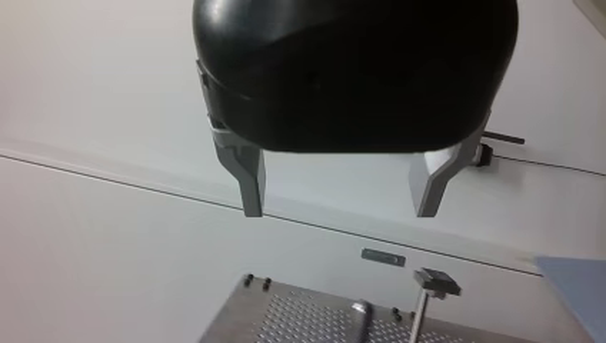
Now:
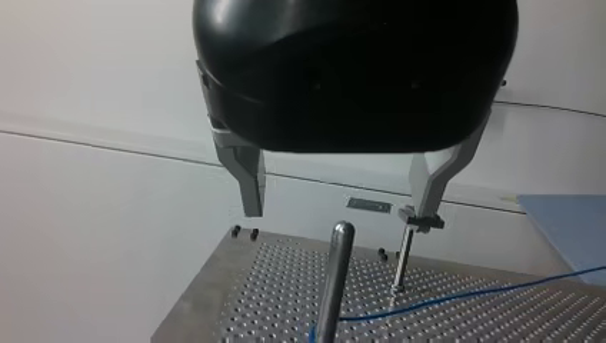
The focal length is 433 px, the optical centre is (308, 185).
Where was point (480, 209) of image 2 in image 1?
[496, 268]
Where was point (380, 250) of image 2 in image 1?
[394, 310]
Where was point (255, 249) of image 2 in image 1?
[266, 301]
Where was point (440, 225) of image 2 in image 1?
[457, 291]
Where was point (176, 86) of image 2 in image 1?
[198, 128]
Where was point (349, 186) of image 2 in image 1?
[363, 236]
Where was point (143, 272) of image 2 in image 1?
[150, 312]
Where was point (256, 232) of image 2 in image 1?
[268, 282]
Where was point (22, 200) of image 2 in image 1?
[38, 232]
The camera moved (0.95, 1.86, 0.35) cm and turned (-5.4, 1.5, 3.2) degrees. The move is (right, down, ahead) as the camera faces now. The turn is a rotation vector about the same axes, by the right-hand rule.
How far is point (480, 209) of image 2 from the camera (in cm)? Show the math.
In image 1: (496, 268)
Lens distortion: small
With the camera's turn undone = (496, 268) rotated by (5.4, -1.5, -3.2) degrees = (484, 216)
Shift in y = 216 - 209 = 7 px, too small to triangulate
Depth by eye ~ 116.8 cm
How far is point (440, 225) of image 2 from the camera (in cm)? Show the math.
In image 1: (457, 291)
Lens distortion: small
With the camera's turn undone = (457, 291) rotated by (5.4, -1.5, -3.2) degrees = (446, 240)
Shift in y = 240 - 225 = 15 px
Pixels from centre = 240 - 185 = 55 px
Depth = (focal length * move down - pixels from centre * move ahead) / shift = (433 * 1.86 - 55 * 0.35) / 15 = (805.38 - 19.25) / 15 = 786.13 / 15 = 52.4 cm
